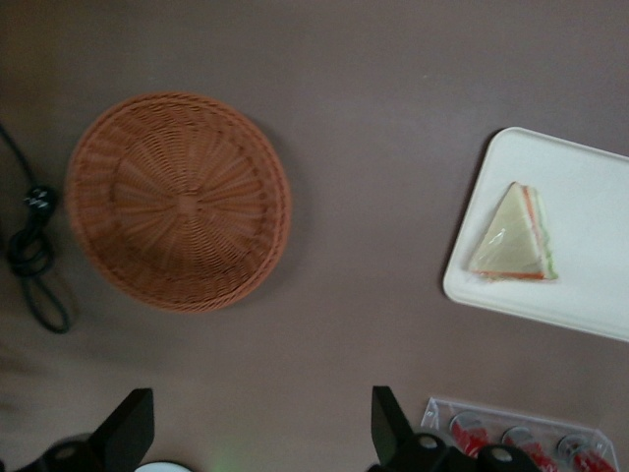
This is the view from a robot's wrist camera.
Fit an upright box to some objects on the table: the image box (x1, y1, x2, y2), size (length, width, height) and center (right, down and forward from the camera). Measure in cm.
1. brown wicker basket: [66, 92, 291, 312], [28.1, 27.8, 5.9], [-17.7, -4.4, 52.6] cm

